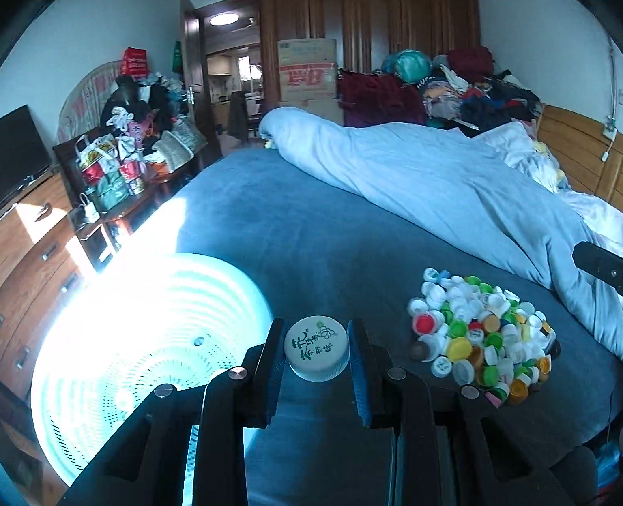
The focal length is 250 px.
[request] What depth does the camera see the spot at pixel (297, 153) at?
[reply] Roughly 91.7 cm from the viewpoint.
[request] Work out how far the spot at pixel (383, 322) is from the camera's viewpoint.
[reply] 36.0 cm, roughly.
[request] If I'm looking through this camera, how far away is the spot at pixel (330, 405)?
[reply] 25.5 cm or so.
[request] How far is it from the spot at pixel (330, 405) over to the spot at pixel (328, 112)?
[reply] Roughly 163.5 cm.
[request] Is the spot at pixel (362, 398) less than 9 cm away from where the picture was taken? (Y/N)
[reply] Y
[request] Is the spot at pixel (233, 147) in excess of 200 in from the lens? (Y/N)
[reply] N
